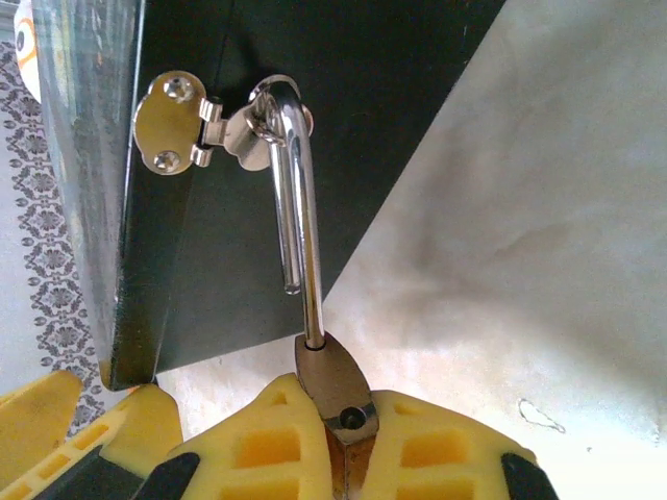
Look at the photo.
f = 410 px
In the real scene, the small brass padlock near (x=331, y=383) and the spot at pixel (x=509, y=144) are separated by 8 centimetres, point to point.
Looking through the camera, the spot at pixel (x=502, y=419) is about 12 centimetres away.
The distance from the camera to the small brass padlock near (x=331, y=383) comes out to 9 centimetres.
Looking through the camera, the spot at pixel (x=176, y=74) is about 7 centimetres away.
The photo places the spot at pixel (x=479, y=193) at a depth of 12 centimetres.
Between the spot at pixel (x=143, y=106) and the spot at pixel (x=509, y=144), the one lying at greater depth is the spot at pixel (x=509, y=144).
